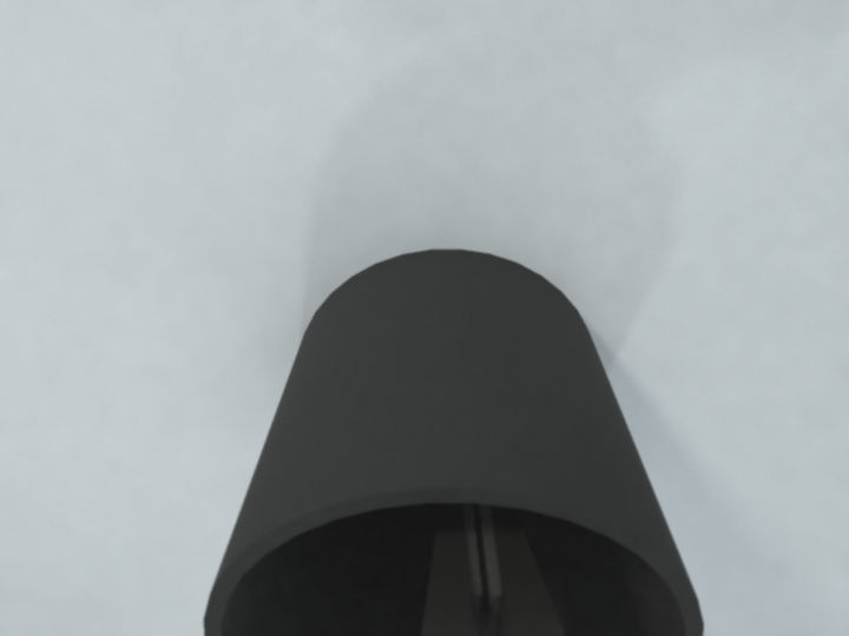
Q: how much do i slide the jaws over and up or down so they're lined up on the mug
Give it in cm.
A: left: 0.6 cm; up: 2.5 cm
Q: how much do i slide the jaws over and up or down so they're lined up on the spot at pixel (124, 126)
Give it in cm.
A: left: 7.7 cm; up: 5.5 cm
Q: how much do i slide the jaws over and up or down so they're lined up on the spot at pixel (506, 280)
Give it in cm.
A: right: 1.1 cm; up: 2.2 cm
Q: how much do i slide the jaws over and up or down so they're lined up on the spot at pixel (188, 562)
Give it in cm.
A: left: 9.6 cm; down: 10.4 cm
Q: Along the tool's pointing axis, how far past the tip is the spot at pixel (188, 562), in cm?
A: about 6.4 cm
